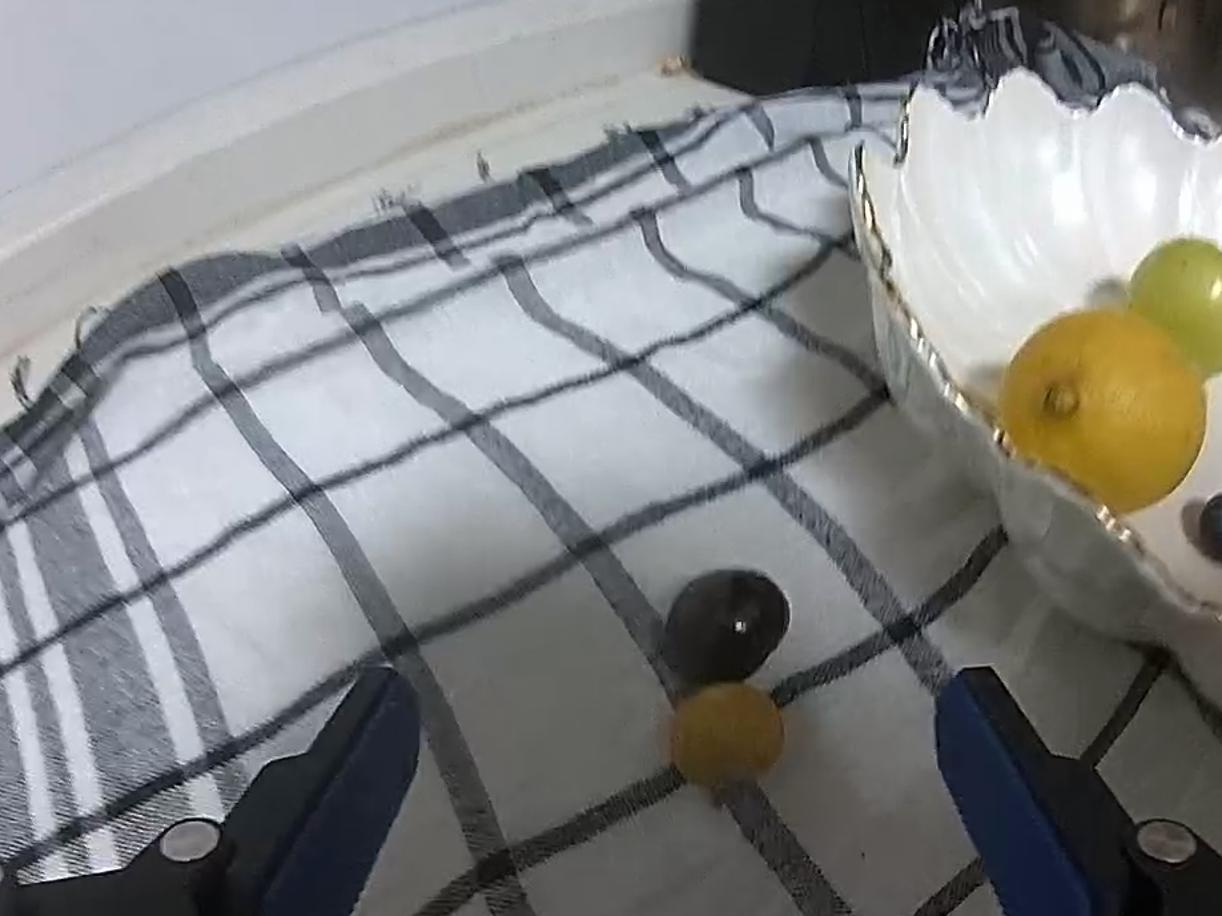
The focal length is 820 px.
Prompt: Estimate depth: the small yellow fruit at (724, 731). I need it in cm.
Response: 16 cm.

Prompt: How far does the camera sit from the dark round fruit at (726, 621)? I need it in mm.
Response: 172 mm.

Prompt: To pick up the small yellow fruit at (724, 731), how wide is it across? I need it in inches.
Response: 1 in.

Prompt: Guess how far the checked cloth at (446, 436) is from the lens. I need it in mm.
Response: 238 mm.

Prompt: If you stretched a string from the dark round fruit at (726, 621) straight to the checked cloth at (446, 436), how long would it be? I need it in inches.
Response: 4 in.

